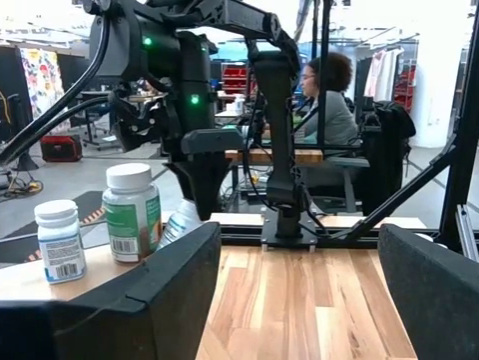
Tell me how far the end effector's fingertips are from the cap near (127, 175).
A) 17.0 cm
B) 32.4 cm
B) 32.4 cm
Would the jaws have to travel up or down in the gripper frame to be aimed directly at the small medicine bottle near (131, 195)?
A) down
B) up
A) down
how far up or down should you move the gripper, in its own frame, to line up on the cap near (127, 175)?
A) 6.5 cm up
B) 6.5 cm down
B) 6.5 cm down
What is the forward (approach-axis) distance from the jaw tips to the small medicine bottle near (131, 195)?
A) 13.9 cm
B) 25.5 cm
B) 25.5 cm
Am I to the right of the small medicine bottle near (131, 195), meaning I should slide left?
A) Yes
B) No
A) Yes
